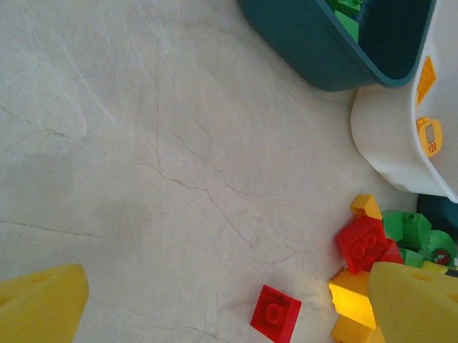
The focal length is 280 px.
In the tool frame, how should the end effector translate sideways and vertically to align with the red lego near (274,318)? Right by 3.5 centimetres / down by 11.1 centimetres.
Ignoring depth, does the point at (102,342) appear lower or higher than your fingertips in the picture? Lower.
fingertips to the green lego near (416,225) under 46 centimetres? Yes.
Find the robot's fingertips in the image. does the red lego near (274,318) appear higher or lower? Lower.
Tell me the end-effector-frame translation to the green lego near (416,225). Right by 20.7 centimetres / down by 11.1 centimetres / forward by 17.7 centimetres.
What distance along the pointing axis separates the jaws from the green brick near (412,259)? 15.1 centimetres.
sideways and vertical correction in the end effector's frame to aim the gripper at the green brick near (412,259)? Right by 19.4 centimetres / down by 13.5 centimetres.
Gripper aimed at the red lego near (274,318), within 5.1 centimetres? No.
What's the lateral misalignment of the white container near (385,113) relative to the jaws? Right by 13.8 centimetres.
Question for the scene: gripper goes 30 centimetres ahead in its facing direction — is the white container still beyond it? No.
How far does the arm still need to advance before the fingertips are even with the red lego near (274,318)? 6.7 centimetres.
